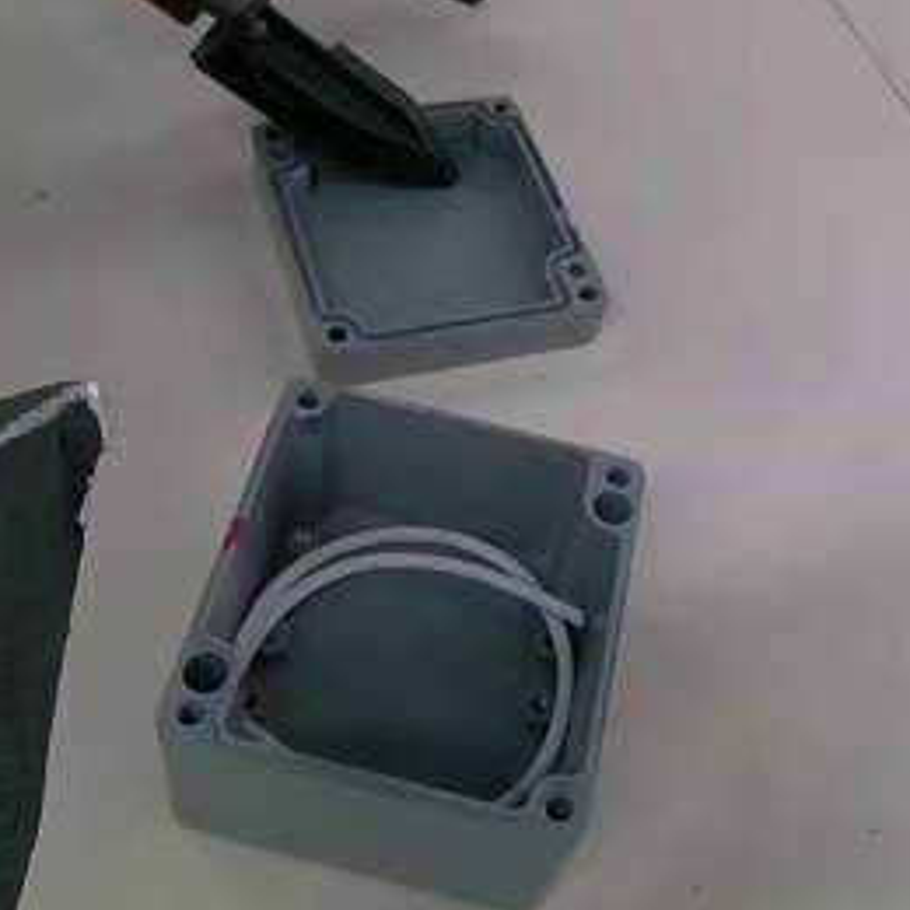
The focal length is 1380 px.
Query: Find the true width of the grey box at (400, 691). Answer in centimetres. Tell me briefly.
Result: Best guess: 7.1 centimeters.
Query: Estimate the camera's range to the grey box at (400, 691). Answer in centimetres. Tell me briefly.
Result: It's roughly 26.4 centimeters from the lens.
